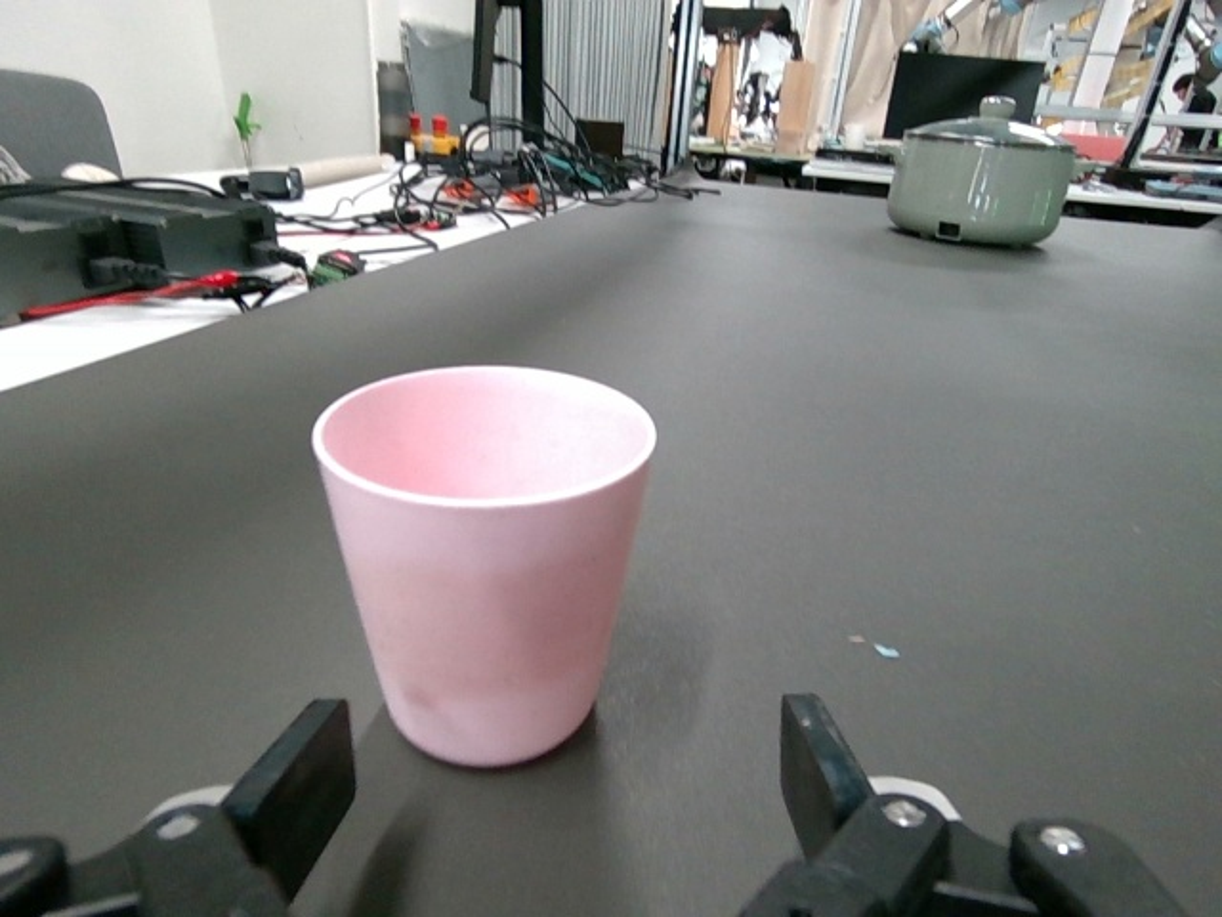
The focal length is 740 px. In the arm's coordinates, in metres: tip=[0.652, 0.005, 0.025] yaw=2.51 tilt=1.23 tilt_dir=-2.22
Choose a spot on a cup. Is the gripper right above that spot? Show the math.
Cup: pixel (489, 556)
Going straight down, the gripper lands at: (569, 816)
Gap right in the picture ≈ -0.016 m
Gap up in the picture ≈ 0.002 m
Picture right, in the arm's axes = (cos(yaw), sin(yaw)) = (cos(2.51), sin(2.51)) = (-0.807, 0.590)
Picture up, in the arm's axes = (-sin(yaw), cos(yaw)) = (-0.590, -0.807)
Move = gap right × picture right + gap up × picture up = -0.016 × (-0.807, 0.590) + 0.002 × (-0.590, -0.807) = (0.012, -0.011) m
Goal = tip + move = (0.652, 0.005) + (0.012, -0.011) = (0.664, -0.006) m
Distance to move = √(0.012² + (-0.011)²) = 0.016 m
Lined up (within 0.02 m)? 0.016 < 0.02, so yes
